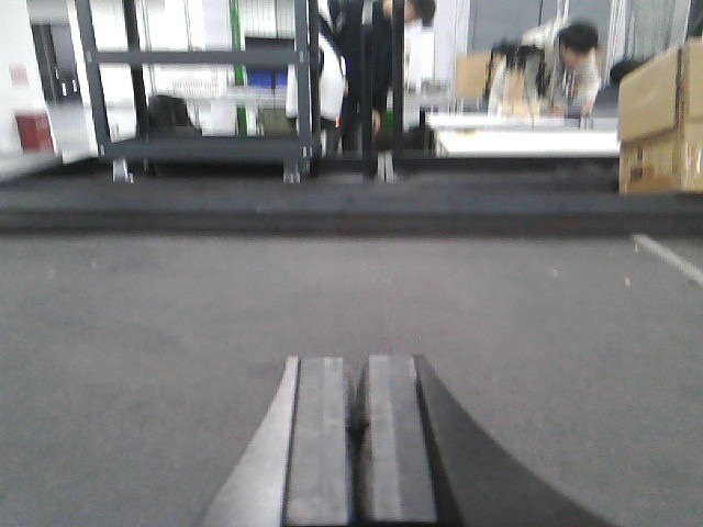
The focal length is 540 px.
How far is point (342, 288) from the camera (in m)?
0.77
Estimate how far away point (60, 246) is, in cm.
93.5
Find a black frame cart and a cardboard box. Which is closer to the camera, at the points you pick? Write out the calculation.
Black frame cart: pixel (293, 150), depth ~ 153.6 cm
Cardboard box: pixel (662, 93), depth ~ 94.8 cm
Compare the depths: 94.8 < 153.6
Closer to the camera: cardboard box
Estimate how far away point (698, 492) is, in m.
0.40
